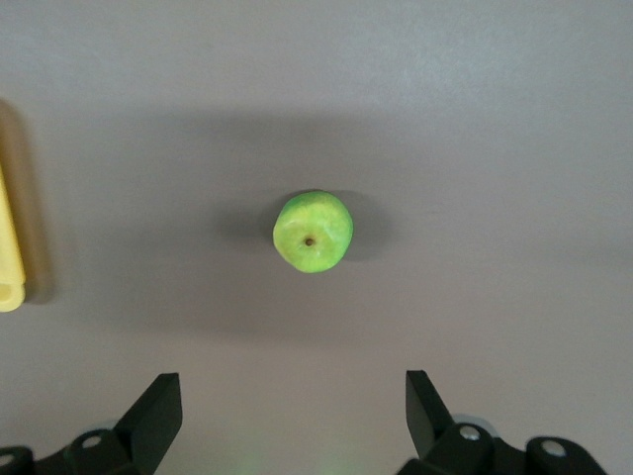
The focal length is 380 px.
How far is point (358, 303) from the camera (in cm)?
45.7
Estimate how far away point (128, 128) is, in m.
0.41
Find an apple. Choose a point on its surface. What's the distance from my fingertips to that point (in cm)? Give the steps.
Where the fingertips would meet: pixel (293, 378), depth ≈ 16.4 cm
Apple: pixel (312, 232), depth ≈ 35.8 cm
Ahead = object depth − fingertip depth = 35.8 − 16.4 = 19.4 cm
Right of the fingertips ≈ 0.4 cm
Down from the fingertips ≈ -6.6 cm
Straight-line distance = √(ahead² + right² + down²) = √(19.4² + 0.4² + (-6.6)²) = 20.5 cm
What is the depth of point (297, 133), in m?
0.39
